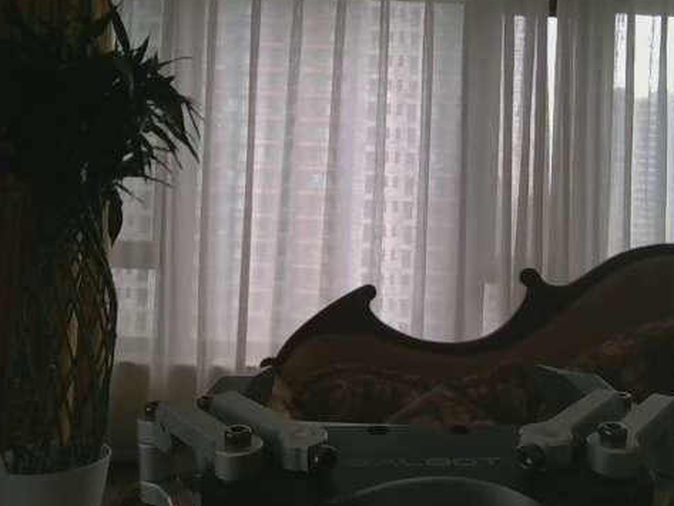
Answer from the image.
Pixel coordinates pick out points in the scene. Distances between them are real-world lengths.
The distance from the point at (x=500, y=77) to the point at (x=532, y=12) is 0.33 m.
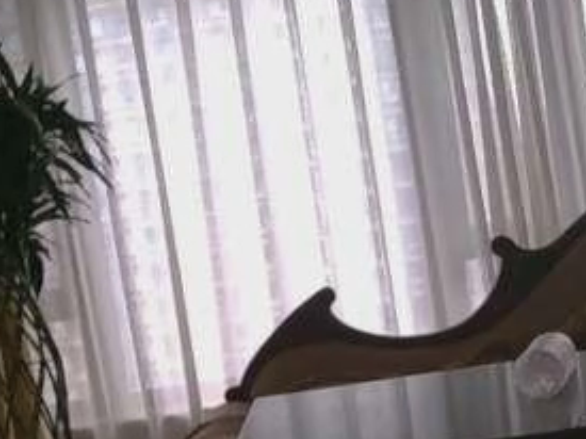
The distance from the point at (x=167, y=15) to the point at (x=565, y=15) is 1.44 m.
